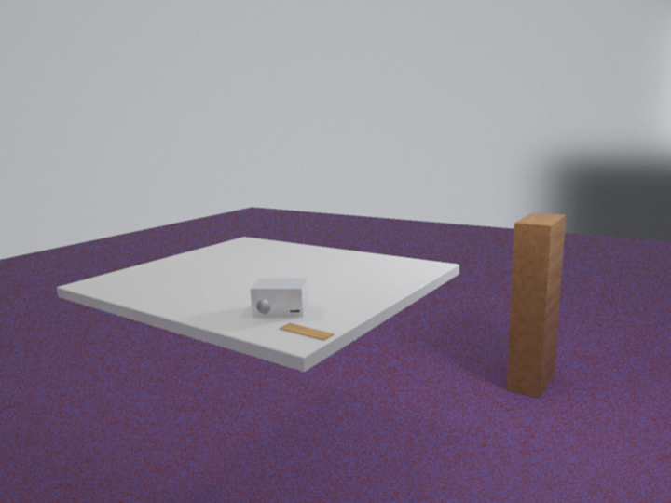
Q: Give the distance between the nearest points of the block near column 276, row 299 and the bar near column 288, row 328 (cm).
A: 4 cm
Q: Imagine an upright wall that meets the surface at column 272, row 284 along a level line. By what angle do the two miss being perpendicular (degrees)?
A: 1°
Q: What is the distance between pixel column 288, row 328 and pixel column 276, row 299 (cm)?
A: 9 cm
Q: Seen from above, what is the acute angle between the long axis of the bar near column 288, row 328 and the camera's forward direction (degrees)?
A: 54°
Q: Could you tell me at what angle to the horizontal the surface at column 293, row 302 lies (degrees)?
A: 90°
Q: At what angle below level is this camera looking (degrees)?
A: 14°
